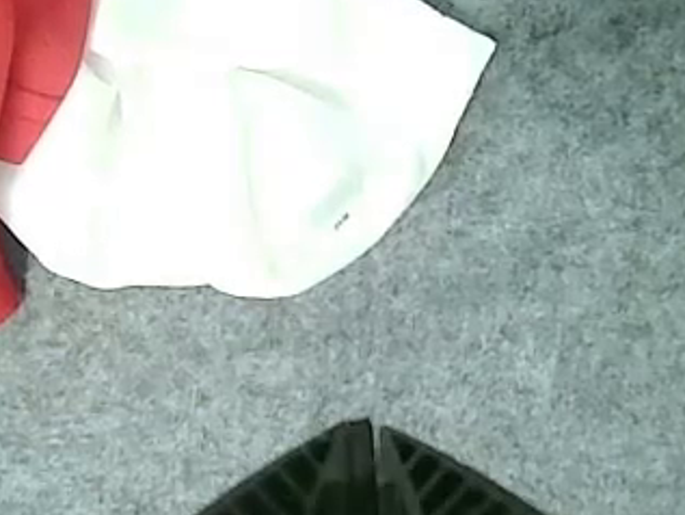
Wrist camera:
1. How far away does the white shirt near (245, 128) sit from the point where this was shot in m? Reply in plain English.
I'd say 0.204 m.
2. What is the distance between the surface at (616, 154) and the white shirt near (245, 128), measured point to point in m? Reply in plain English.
approx 0.081 m
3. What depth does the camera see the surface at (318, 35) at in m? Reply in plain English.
The surface at (318, 35) sits about 0.207 m away.
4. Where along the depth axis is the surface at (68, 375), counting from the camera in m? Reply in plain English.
Looks like 0.243 m.
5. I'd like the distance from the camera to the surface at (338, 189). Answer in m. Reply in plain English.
Roughly 0.205 m from the viewpoint.
